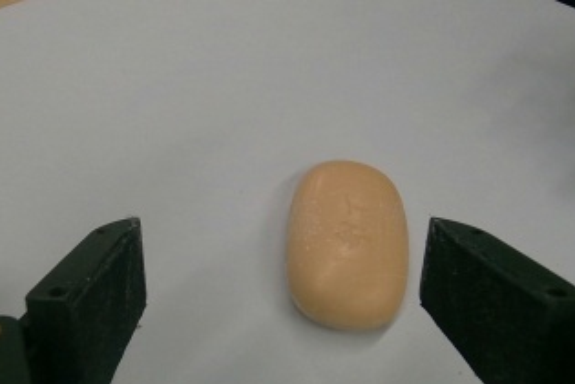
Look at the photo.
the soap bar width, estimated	5.7 cm
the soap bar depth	18.4 cm
